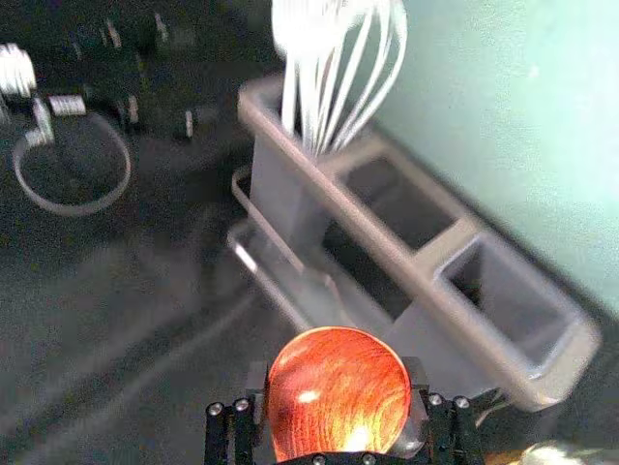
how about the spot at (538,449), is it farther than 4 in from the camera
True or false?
True

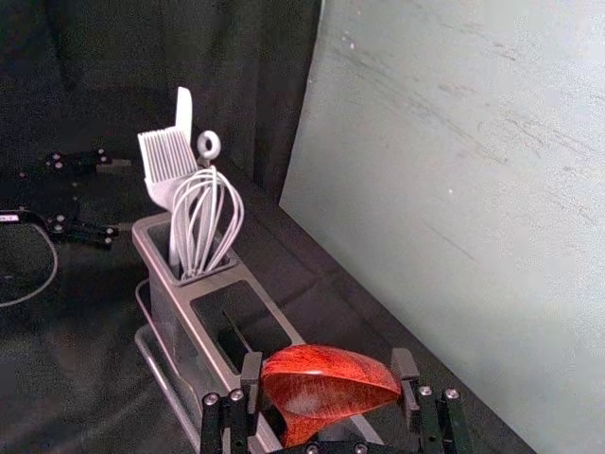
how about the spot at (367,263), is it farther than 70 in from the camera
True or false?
False

